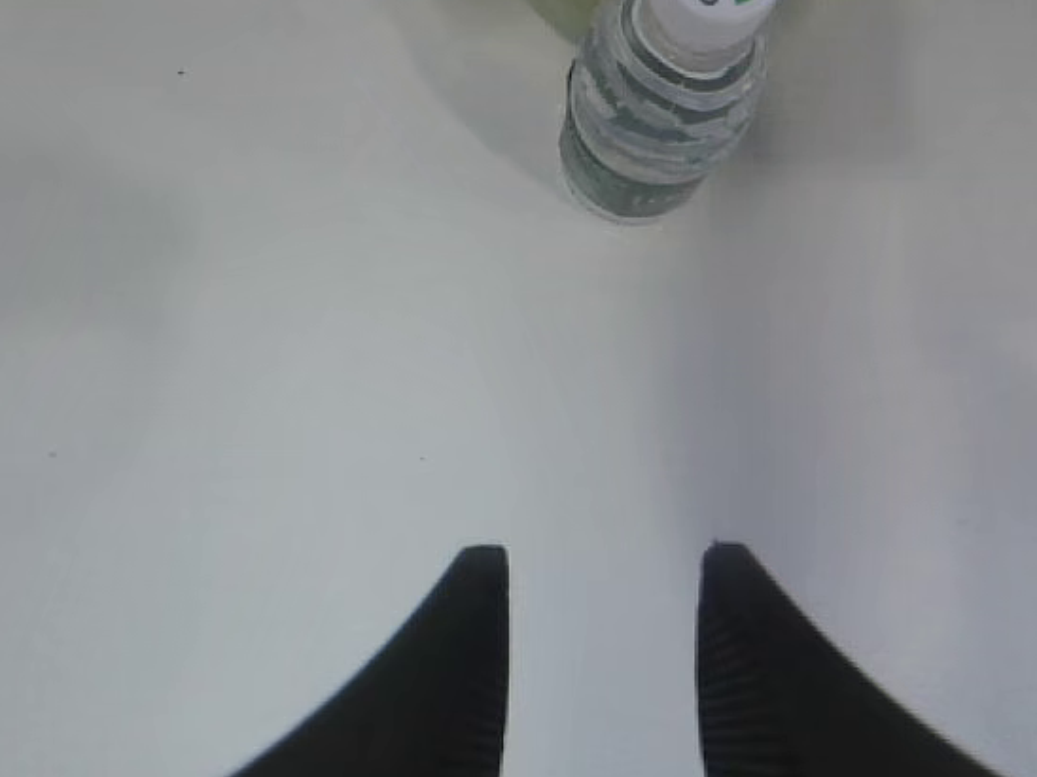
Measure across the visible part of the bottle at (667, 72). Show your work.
Real size ≈ 5.9 cm
Edge pixels: (578, 51), (758, 95)
Size in pixels = sqrt((758 - 578)^2 + (95 - 51)^2) = 185 px
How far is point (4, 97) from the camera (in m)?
0.381
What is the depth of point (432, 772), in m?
0.071
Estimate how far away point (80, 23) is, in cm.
38.4
